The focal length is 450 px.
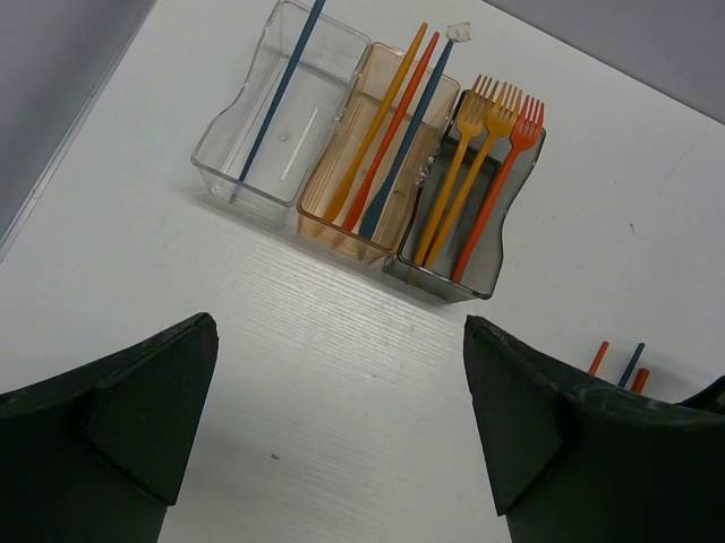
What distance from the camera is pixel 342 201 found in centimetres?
38.3

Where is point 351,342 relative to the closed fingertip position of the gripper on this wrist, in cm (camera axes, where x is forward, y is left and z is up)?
(22.7, -0.3, -3.9)

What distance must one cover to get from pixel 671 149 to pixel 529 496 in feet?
1.722

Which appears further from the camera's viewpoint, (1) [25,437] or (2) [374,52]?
(2) [374,52]

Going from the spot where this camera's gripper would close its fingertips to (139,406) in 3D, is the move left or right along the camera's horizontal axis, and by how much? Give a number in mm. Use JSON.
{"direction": "left", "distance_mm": 42}

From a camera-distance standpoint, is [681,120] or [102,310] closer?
[102,310]

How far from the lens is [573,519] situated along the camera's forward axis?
3.00 inches

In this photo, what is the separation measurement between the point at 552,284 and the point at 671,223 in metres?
0.161

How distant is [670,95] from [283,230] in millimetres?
456

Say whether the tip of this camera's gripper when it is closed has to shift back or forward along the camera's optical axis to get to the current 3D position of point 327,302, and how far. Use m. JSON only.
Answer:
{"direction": "forward", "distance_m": 0.229}

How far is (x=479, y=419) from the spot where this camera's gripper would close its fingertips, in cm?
5.3

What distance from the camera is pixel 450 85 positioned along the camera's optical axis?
0.362 meters

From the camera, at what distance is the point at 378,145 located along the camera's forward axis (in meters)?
0.376

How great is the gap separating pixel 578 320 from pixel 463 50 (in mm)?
292

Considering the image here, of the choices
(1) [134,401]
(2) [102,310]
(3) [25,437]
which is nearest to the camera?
(3) [25,437]

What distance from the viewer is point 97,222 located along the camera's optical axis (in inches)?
14.00

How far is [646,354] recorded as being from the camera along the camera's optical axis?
0.427 m

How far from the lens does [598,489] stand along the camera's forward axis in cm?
6.7

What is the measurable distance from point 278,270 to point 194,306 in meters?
0.073

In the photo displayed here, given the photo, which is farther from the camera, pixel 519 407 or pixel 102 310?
pixel 102 310

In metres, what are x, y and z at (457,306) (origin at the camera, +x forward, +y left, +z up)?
(0.400, -0.093, -0.027)

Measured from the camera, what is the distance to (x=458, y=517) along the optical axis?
1.205ft

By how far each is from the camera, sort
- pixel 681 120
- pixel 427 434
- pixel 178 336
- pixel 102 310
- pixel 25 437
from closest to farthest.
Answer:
pixel 25 437, pixel 178 336, pixel 102 310, pixel 427 434, pixel 681 120

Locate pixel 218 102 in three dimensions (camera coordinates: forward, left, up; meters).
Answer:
(0.391, 0.120, 0.154)

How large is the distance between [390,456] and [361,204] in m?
0.213

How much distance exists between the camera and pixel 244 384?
35.5cm

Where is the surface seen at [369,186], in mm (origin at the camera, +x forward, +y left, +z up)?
(378, -14, 76)
